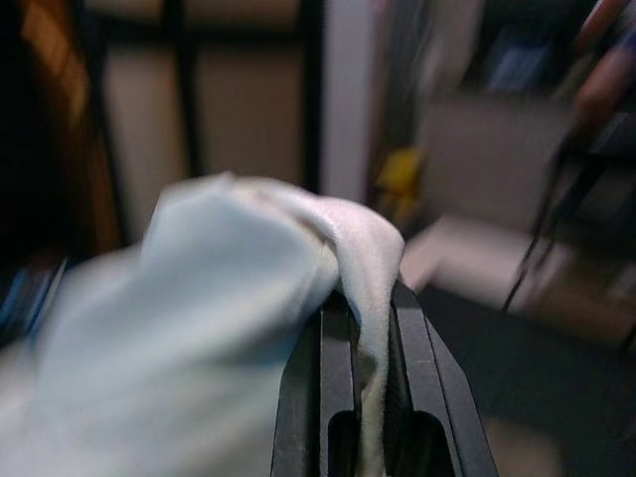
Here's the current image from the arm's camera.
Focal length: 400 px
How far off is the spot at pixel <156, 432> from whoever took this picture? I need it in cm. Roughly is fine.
around 9 centimetres
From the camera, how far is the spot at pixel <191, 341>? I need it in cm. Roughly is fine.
around 9 centimetres
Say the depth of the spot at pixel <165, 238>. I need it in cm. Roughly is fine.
around 11 centimetres
